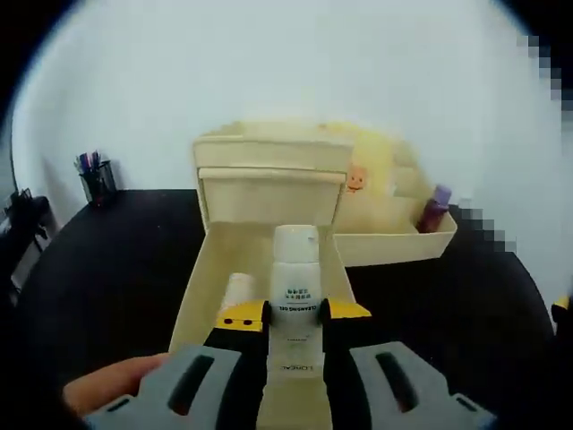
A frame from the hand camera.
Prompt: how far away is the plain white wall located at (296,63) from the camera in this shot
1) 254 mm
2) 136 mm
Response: 1

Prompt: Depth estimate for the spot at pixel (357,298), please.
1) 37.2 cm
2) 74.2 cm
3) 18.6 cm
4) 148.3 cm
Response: 3

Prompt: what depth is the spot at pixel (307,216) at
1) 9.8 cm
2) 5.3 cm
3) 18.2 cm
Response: 3

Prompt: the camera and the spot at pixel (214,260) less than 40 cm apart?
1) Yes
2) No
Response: 1

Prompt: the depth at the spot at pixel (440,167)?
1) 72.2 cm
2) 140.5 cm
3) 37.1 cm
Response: 3

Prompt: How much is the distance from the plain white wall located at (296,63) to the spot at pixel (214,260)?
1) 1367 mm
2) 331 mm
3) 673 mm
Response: 2

